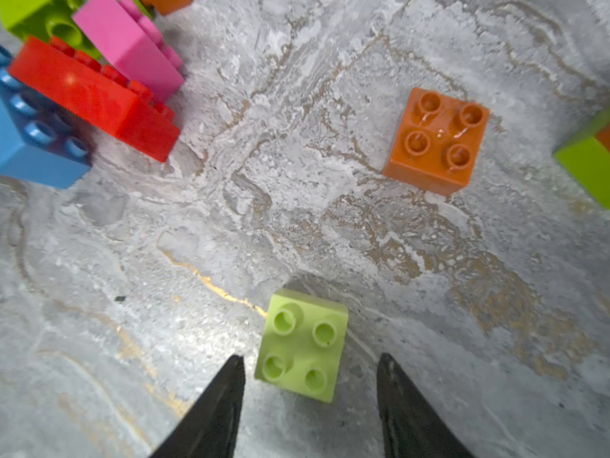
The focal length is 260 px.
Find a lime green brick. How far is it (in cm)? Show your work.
Pixel: (306, 325)
Opposite edges: (262, 336), (341, 353)
Size in the image = √((341 − 262)² + (353 − 336)²) = 81 px
True size ≈ 3.0 cm
Depth = focal length × true size / size in the image = 260 × 3.0 / 81 = 9.6 cm
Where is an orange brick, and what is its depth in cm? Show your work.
Pixel: (441, 132)
Opposite edges: (399, 129), (477, 155)
Size in the image = √((477 − 399)² + (155 − 129)²) = 82 px
True size ≈ 3.2 cm
Depth = focal length × true size / size in the image = 260 × 3.2 / 82 = 10.1 cm
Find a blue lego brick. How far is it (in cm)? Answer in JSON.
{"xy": [19, 126], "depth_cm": 11.0}
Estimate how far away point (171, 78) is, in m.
0.131
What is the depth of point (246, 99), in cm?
13.4
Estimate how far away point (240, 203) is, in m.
0.128
